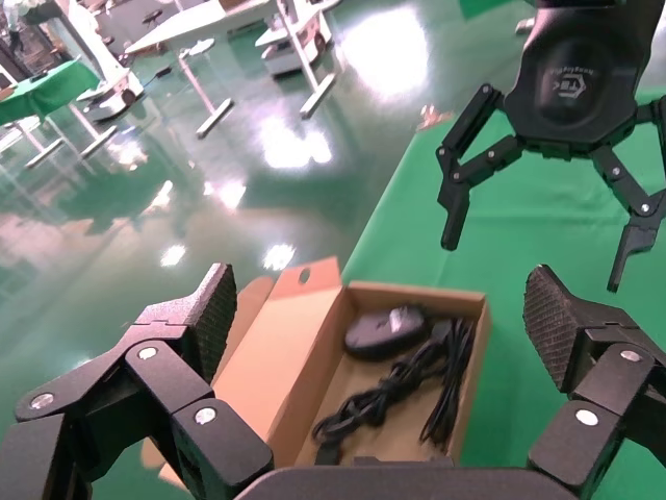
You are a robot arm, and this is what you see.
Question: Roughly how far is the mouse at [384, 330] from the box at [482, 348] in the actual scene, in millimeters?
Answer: 110

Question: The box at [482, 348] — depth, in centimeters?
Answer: 47.4

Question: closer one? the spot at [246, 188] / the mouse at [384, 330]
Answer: mouse at [384, 330]

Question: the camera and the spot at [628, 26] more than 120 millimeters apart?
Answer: Yes.

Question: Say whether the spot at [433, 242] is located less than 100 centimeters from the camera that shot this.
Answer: Yes.

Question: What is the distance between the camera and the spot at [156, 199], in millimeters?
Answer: 2745

